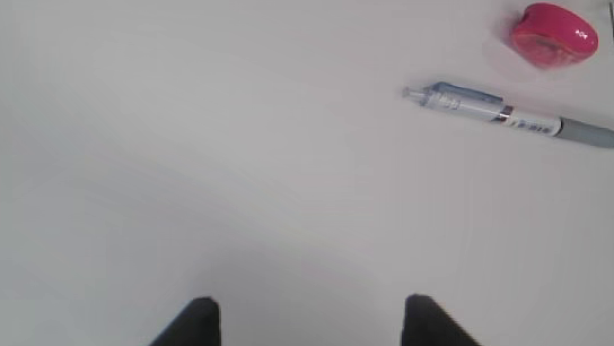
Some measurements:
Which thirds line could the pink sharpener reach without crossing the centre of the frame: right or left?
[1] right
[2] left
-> [1] right
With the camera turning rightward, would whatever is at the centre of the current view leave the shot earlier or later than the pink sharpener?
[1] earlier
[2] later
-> [1] earlier
